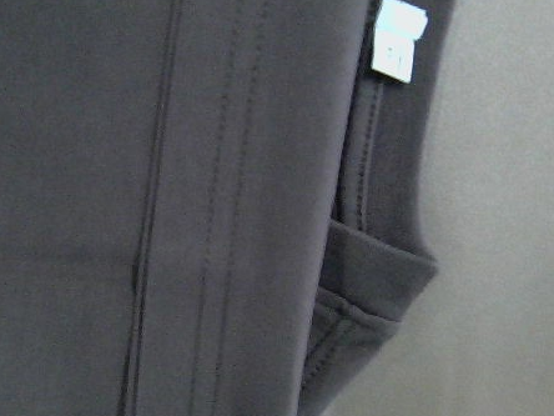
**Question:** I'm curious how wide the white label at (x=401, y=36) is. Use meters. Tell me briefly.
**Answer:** The white label at (x=401, y=36) has a width of 0.012 meters.

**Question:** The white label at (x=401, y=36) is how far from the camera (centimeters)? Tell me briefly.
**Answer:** The white label at (x=401, y=36) appears at a camera distance of 14.8 centimeters.

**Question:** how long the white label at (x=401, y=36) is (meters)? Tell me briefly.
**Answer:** The physical length of the white label at (x=401, y=36) comes to roughly 0.019 meters.

